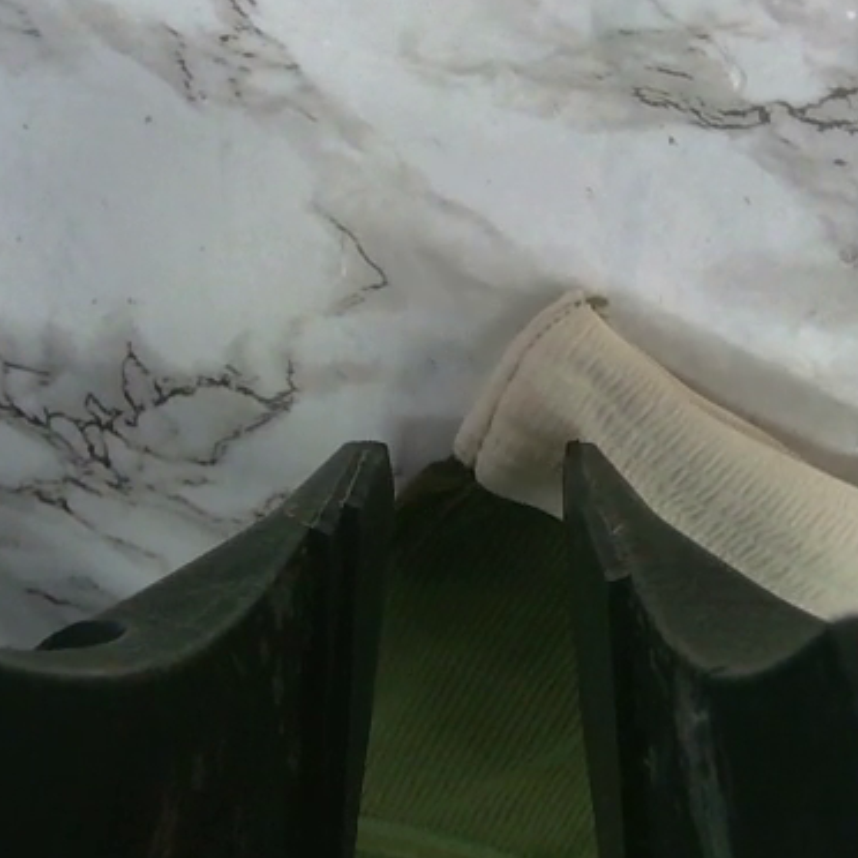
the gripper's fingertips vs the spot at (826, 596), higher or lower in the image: Higher.
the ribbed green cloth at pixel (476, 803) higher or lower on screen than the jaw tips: Lower.
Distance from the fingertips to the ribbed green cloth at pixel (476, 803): 8.1 centimeters.
